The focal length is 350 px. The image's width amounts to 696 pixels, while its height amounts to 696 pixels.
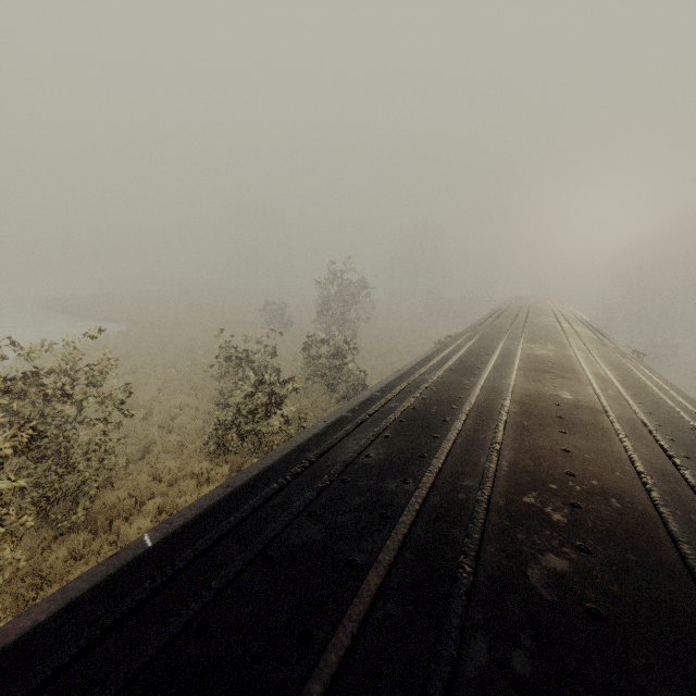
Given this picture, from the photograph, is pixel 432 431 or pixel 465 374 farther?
pixel 465 374

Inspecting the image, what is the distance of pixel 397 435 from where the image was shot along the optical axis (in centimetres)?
263

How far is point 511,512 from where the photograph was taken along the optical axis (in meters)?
1.71

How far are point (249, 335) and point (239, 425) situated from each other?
19.1 m

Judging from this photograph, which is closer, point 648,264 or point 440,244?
point 648,264

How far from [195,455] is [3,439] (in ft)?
23.2

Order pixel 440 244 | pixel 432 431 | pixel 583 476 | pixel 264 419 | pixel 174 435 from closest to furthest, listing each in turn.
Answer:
1. pixel 583 476
2. pixel 432 431
3. pixel 264 419
4. pixel 174 435
5. pixel 440 244

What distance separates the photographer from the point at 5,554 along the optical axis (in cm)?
538

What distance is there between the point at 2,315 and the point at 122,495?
32490mm

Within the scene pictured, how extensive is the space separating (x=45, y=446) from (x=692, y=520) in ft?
31.4

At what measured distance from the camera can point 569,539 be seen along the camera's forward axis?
1.55 m

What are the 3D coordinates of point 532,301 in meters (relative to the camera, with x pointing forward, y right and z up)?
(18.31, 9.70, 2.43)

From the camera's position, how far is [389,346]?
27656 mm

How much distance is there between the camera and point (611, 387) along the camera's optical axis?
413 centimetres

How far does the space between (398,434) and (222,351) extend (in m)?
11.8

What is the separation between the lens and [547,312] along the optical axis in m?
12.7

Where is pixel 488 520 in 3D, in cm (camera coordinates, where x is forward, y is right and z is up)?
(165, 67, -82)

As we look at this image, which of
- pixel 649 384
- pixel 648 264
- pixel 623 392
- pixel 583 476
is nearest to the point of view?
pixel 583 476

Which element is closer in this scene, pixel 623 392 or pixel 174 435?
pixel 623 392
